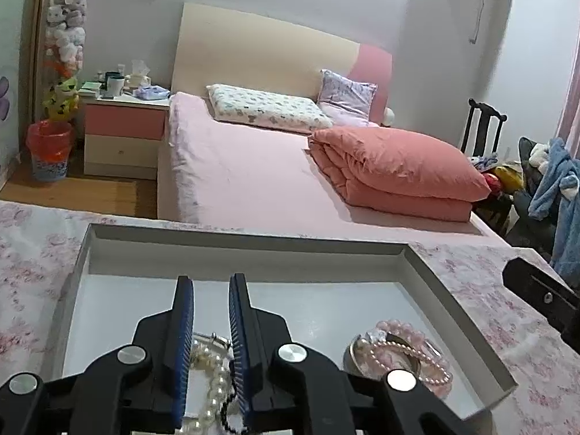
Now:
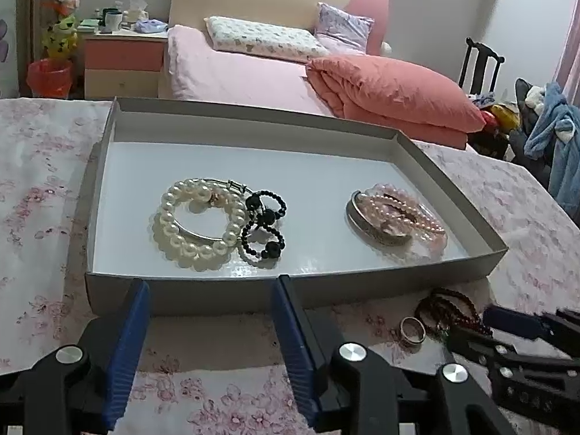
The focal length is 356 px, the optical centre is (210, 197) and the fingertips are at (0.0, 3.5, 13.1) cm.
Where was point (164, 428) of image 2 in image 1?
out of view
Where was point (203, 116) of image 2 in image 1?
[187, 245]
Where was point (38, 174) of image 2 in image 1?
[4, 313]
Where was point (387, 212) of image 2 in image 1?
[389, 361]
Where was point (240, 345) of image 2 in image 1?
out of view
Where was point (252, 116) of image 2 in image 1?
[241, 243]
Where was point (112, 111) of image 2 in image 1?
[88, 237]
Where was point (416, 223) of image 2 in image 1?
[420, 370]
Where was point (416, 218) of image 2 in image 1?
[421, 362]
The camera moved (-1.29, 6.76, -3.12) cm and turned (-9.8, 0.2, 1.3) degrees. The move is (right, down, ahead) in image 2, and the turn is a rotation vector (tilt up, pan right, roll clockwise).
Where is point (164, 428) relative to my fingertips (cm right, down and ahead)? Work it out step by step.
In image 1: out of view, so can't triangulate
Depth ≈ 13.4 cm
Right of the camera ≈ -2.1 cm
Down from the camera ≈ 10.4 cm
Offset = (right, down, depth) - fingertips = (-2.1, 10.4, 13.4) - (0.0, 3.5, 13.1) = (-2.1, 6.9, 0.3) cm
Between the fingers? no
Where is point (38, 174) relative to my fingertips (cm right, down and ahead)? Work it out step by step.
In image 1: (4, 313)
Lens distortion: too large to triangulate
Depth ≈ 26.0 cm
Right of the camera ≈ -13.7 cm
Down from the camera ≈ -1.8 cm
Offset = (right, down, depth) - fingertips = (-13.7, -1.8, 26.0) - (0.0, 3.5, 13.1) = (-13.7, -5.3, 12.9) cm
Between the fingers? no
